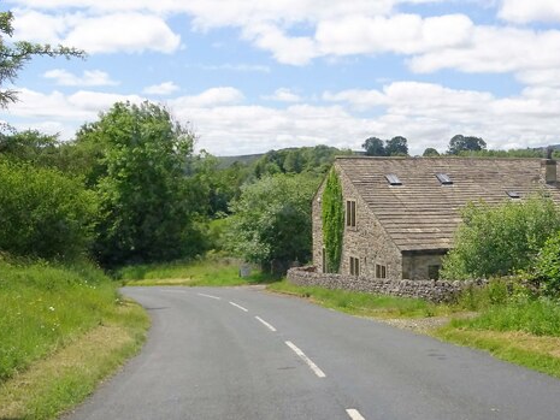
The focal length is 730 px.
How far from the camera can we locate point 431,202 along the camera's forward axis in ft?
117

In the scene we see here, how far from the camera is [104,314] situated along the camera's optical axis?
72.6ft

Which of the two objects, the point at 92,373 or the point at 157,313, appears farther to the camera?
the point at 157,313

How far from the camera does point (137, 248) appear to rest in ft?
221

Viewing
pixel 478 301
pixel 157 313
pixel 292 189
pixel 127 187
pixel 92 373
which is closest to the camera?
pixel 92 373

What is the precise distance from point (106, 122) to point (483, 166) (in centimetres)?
4230

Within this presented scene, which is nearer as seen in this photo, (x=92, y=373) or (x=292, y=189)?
(x=92, y=373)

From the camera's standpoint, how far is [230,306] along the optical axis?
30.8 meters

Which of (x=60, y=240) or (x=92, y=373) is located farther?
(x=60, y=240)

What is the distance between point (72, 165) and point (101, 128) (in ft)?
62.2

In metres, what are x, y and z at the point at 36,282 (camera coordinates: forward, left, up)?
(20.46, 6.83, -2.03)

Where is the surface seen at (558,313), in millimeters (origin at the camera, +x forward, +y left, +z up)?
(15266, -5815, -2165)

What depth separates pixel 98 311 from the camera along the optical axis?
22.0 meters

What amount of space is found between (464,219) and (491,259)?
11.8 ft

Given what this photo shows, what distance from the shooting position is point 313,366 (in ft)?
42.7

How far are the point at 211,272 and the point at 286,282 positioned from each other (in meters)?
15.2

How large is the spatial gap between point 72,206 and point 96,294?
357cm

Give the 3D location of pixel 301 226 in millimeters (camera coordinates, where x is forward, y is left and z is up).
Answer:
(51913, -1542, -1200)

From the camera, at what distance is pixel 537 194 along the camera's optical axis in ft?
91.6

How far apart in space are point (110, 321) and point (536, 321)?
12.0 metres

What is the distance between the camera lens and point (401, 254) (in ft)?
101

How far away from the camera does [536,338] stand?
1461cm

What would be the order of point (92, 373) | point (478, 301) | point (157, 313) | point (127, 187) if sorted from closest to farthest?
point (92, 373) < point (478, 301) < point (157, 313) < point (127, 187)
